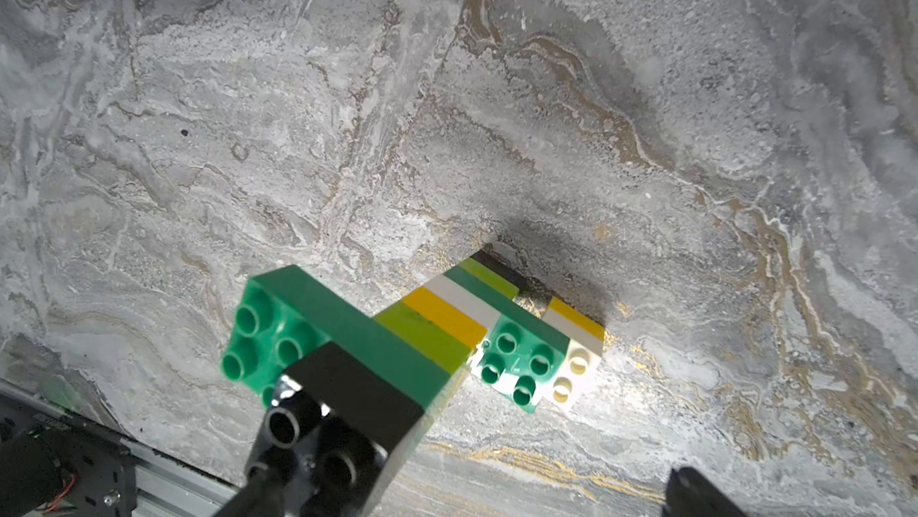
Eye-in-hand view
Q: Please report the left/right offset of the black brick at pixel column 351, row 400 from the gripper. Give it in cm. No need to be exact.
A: Left: 4 cm
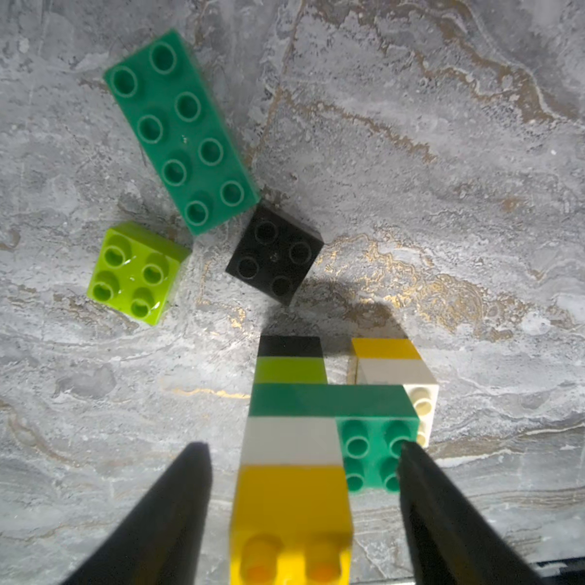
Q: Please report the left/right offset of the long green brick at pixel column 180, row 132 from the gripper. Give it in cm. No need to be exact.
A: Left: 5 cm
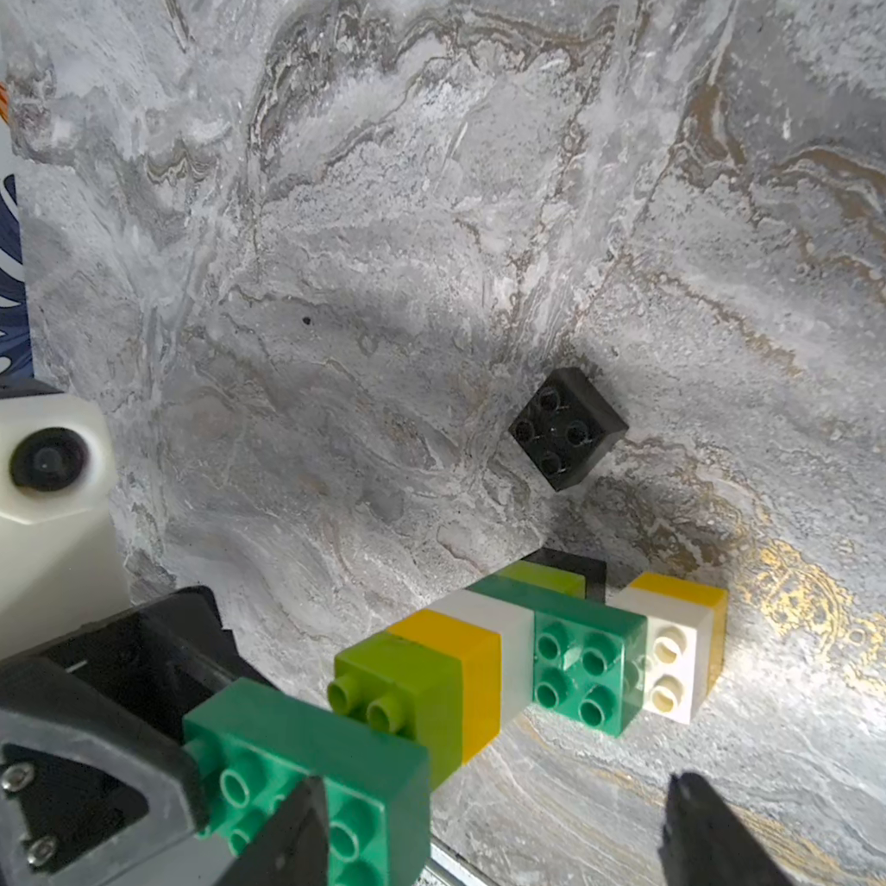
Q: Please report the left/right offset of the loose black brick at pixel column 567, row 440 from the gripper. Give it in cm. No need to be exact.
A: Right: 2 cm
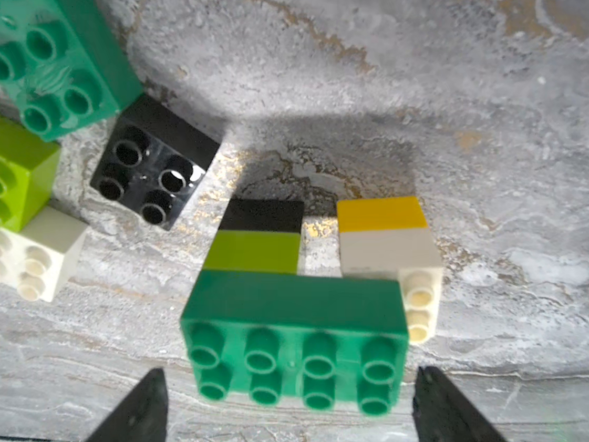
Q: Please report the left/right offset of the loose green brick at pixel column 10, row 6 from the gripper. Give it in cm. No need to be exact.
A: Left: 8 cm
